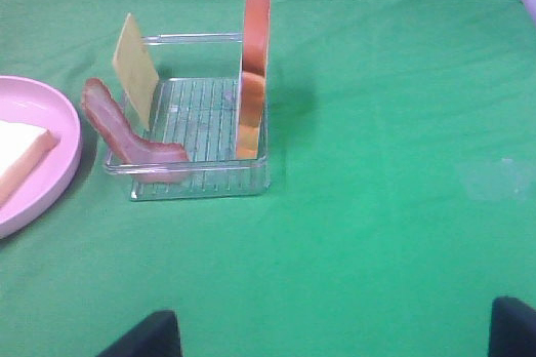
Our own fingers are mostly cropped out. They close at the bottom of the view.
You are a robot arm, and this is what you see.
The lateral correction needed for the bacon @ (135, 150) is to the left.
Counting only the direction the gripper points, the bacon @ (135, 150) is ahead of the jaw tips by 34 centimeters.
